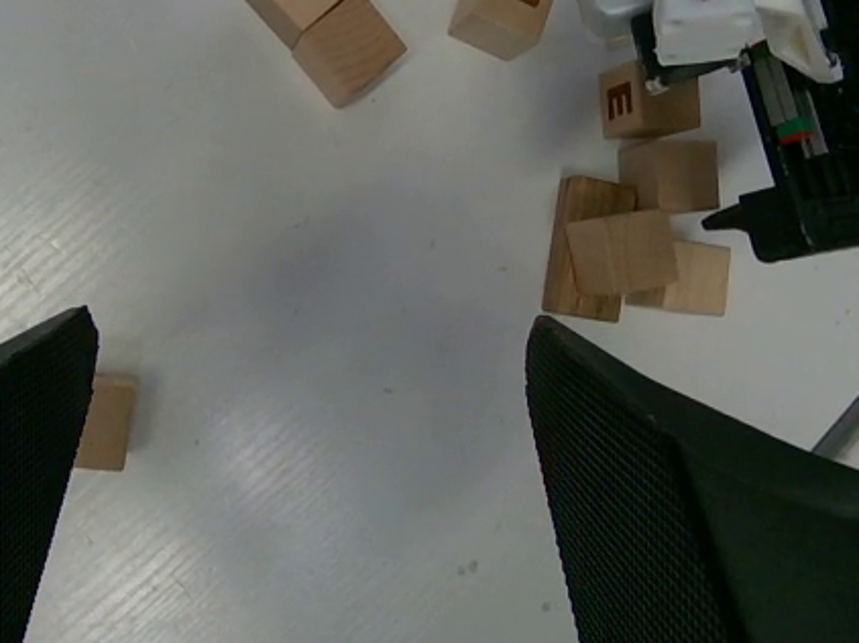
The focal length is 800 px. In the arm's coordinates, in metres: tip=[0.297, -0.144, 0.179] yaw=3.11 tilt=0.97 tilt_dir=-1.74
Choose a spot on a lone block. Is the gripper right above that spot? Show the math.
Lone block: pixel (104, 422)
Going straight down, the gripper lands at: (238, 310)
Gap right in the image: about -0.048 m
Gap up in the image: about -0.039 m
Image right, in the arm's axes = (cos(yaw), sin(yaw)) = (cos(3.11), sin(3.11)) = (-1.000, 0.032)
Image up, in the arm's axes = (-sin(yaw), cos(yaw)) = (-0.032, -1.000)
Move = gap right * image right + gap up * image up = -0.048 * (-1.000, 0.032) + (-0.039) * (-0.032, -1.000) = (0.049, 0.037) m
Goal = tip + move = (0.297, -0.144) + (0.049, 0.037) = (0.346, -0.107) m
Length of the move = sqrt(0.049^2 + 0.037^2) = 0.061 m
Lined up (within 0.02 m)? 0.061 >= 0.02, so no
